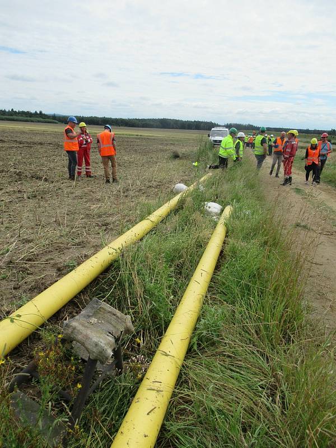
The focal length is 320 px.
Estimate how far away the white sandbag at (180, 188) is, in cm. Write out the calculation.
Opposite edges: (173, 188), (187, 188)
Real size ≈ 35.7 cm
Size in pixels = 187 - 173 = 14 px
Distance = focal length · real size / size in pixels = 320 · 35.7 / 14 = 816.0 cm
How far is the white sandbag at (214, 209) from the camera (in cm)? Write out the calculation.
Opposite edges: (204, 208), (222, 208)
Real size ≈ 34.7 cm
Size in pixels = 222 - 204 = 18 px
Distance = focal length · real size / size in pixels = 320 · 34.7 / 18 = 616.9 cm
